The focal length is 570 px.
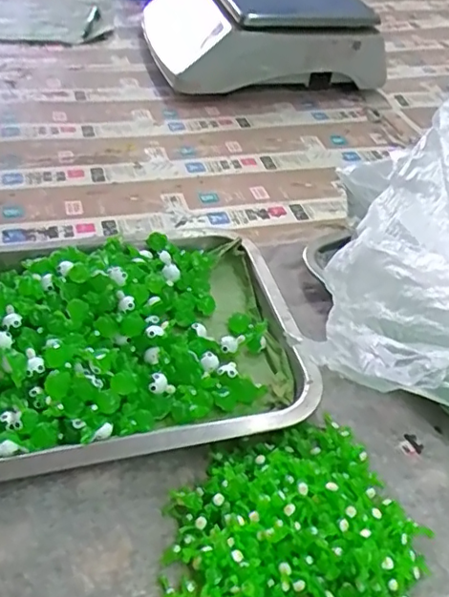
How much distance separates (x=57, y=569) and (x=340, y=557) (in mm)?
153

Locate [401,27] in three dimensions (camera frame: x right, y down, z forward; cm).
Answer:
(31.7, -48.6, 101.2)

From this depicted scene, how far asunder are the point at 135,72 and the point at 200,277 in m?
0.451

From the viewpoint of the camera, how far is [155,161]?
0.624 m

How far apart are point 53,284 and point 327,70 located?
51.7cm

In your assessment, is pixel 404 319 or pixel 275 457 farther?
pixel 275 457

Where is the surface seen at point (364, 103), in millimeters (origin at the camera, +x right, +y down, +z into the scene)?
(192, -267, 778)

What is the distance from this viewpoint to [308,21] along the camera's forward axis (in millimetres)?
732

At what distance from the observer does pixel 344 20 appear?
743mm

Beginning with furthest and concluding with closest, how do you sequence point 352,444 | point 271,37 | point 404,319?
point 271,37
point 352,444
point 404,319

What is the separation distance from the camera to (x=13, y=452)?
33.8cm

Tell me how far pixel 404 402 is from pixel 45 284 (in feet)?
0.912

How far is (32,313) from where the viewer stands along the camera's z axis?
40.8 centimetres

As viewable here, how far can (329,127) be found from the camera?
714 millimetres

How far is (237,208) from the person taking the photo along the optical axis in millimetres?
576

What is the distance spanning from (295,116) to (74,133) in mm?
275

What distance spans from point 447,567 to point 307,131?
0.515 metres

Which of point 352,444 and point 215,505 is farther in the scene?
point 352,444

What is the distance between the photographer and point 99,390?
0.369m

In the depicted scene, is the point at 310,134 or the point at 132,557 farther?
the point at 310,134

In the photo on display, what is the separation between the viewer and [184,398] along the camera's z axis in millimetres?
383

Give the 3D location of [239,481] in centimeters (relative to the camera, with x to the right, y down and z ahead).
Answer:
(0.9, 10.9, 34.4)

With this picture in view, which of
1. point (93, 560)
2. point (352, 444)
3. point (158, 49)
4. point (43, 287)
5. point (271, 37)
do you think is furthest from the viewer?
point (158, 49)
